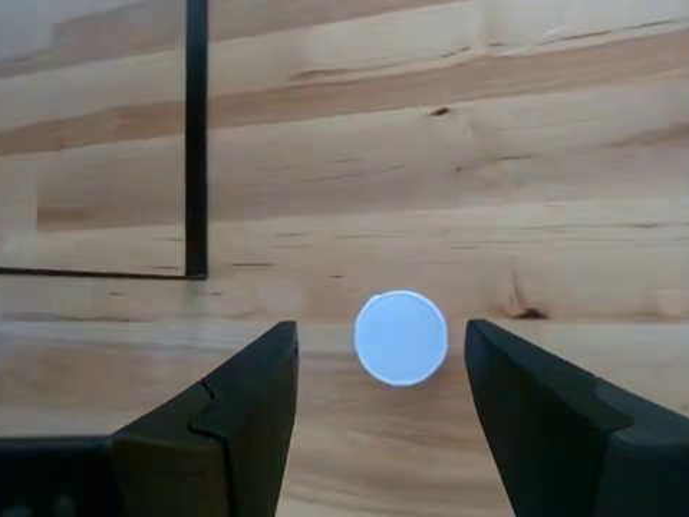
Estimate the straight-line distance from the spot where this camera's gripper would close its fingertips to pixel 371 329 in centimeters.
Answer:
2.4

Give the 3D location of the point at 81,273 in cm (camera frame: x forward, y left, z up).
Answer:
(23.7, 13.5, -0.8)

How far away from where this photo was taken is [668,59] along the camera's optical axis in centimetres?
18.1

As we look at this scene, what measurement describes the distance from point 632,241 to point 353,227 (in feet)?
0.362

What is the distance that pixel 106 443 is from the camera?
1.37 inches

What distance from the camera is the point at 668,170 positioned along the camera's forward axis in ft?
0.583

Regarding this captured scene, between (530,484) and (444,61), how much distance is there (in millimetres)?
177

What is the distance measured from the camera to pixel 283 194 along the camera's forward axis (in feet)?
0.705

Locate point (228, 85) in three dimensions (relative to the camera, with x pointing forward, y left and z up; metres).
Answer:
(0.227, 0.057, 0.085)

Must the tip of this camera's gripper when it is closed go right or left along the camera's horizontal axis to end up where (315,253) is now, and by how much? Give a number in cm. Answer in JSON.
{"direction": "left", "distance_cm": 2.4}

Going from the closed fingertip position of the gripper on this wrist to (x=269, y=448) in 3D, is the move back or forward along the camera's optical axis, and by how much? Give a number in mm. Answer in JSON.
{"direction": "back", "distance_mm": 32}

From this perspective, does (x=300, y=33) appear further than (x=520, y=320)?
Yes

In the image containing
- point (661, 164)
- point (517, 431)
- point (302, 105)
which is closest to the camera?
point (517, 431)

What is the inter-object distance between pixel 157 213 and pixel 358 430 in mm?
141

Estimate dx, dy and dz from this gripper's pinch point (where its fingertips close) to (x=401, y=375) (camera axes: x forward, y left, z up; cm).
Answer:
(2.1, -0.5, -1.4)

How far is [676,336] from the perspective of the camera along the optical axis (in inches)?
6.74

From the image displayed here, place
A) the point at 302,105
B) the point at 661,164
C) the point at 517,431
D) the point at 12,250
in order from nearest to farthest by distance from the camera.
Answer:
the point at 517,431 → the point at 661,164 → the point at 302,105 → the point at 12,250

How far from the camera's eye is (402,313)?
132 millimetres

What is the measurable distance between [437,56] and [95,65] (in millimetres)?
181

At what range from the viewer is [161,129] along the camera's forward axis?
23.4cm

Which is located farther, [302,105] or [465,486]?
[302,105]

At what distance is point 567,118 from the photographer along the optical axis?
188 mm

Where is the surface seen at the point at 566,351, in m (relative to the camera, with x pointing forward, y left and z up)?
(0.180, -0.086, -0.036)

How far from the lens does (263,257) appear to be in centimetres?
21.4

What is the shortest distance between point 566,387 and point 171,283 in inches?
7.59
